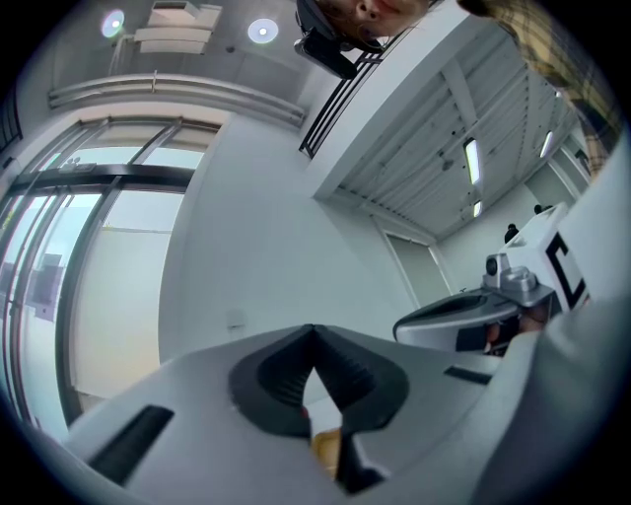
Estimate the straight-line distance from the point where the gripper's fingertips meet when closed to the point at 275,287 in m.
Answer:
0.814

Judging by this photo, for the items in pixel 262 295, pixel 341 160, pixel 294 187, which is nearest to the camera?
pixel 262 295

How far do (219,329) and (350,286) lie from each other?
3.231 feet

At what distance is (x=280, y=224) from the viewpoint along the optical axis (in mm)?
1158

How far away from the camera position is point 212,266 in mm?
722

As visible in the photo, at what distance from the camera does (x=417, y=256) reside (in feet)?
10.899

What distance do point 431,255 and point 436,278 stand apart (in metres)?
1.141

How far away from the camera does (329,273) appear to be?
1.165 m

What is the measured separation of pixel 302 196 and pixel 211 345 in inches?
58.09

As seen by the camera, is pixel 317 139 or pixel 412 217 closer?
pixel 317 139

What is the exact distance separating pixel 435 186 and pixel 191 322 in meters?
3.710

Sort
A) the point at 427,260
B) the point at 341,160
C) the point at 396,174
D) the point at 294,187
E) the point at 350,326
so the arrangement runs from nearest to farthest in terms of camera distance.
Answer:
the point at 350,326, the point at 341,160, the point at 294,187, the point at 396,174, the point at 427,260

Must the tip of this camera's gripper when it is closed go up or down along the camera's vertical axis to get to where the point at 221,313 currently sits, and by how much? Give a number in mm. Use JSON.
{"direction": "down", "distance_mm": 248}

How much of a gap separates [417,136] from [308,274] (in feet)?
7.040

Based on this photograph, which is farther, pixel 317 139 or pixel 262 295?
pixel 317 139

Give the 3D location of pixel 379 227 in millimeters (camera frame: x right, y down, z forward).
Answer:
(1014, -394, 2207)

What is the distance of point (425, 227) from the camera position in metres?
3.733

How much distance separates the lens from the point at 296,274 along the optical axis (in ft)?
3.269

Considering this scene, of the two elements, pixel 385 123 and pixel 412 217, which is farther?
pixel 412 217

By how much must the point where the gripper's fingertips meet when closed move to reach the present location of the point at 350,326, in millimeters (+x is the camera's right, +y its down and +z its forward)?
(253, 489, 885)

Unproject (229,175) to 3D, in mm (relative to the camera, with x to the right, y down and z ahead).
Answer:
(-762, -692, 1134)

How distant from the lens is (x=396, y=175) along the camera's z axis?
1917mm

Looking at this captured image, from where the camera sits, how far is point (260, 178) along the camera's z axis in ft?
4.391

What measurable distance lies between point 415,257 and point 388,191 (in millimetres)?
1928

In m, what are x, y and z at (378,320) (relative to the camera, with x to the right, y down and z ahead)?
(0.558, 0.596, 1.180)

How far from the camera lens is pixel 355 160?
1340mm

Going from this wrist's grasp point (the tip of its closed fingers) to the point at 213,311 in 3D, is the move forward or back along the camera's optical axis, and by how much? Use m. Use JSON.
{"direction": "forward", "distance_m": 0.509}
